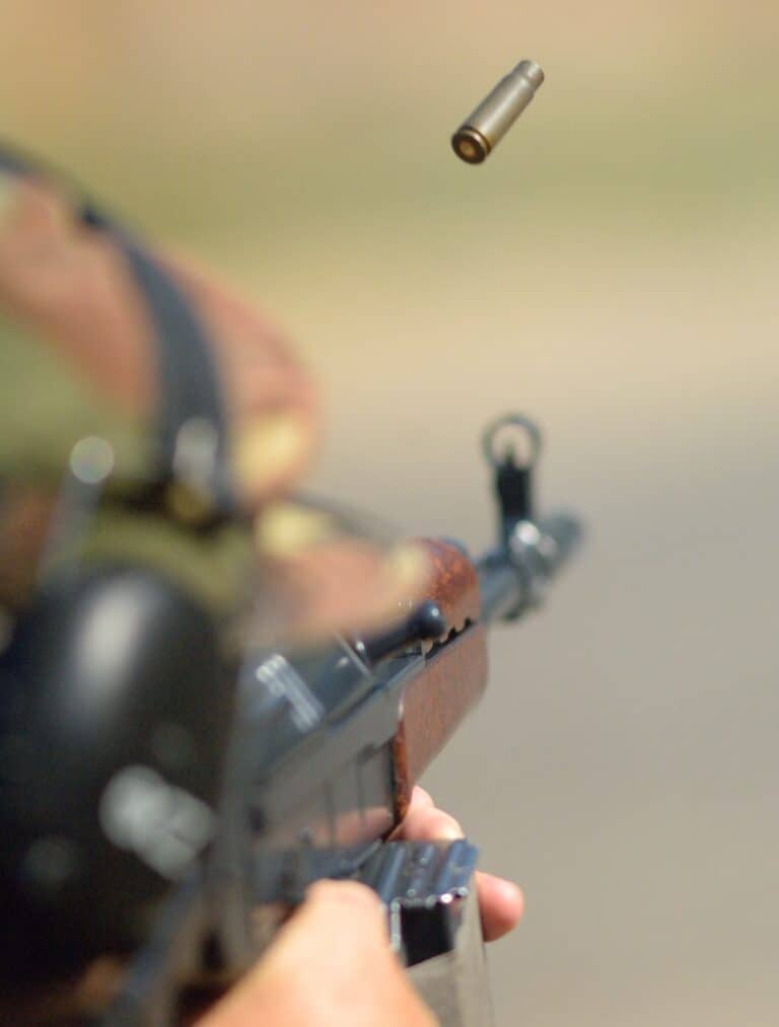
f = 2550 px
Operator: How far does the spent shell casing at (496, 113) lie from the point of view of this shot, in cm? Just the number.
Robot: 70.4
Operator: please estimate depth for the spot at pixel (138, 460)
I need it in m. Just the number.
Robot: 0.489
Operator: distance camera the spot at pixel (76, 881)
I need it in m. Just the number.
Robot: 0.493
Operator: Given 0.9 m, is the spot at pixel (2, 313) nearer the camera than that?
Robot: yep
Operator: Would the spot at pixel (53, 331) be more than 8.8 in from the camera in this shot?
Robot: yep
